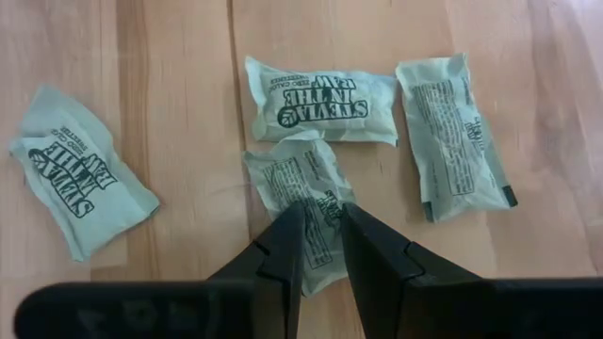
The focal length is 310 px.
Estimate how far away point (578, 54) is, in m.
0.120
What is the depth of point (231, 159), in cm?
11.3
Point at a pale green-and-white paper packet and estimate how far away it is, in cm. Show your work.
Location: (296, 174)
Endpoints: (281, 141), (344, 277)
Span in pixels = sqrt((344 - 281)^2 + (277 - 141)^2) = 150 px
Physical span ≈ 5.3 cm
Distance from the camera = focal length * physical span / span in pixels = 310 * 5.3 / 150 = 11.0 cm
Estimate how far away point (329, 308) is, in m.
0.109
